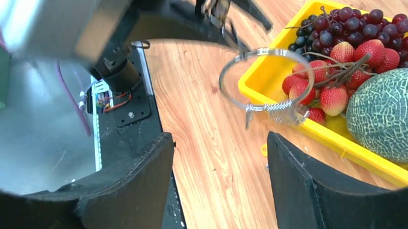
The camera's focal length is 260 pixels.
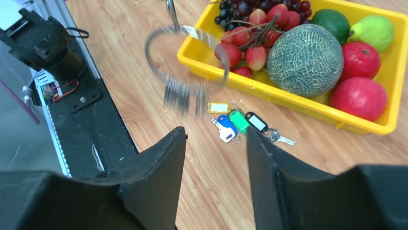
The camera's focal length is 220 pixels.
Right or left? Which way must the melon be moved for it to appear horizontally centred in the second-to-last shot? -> left
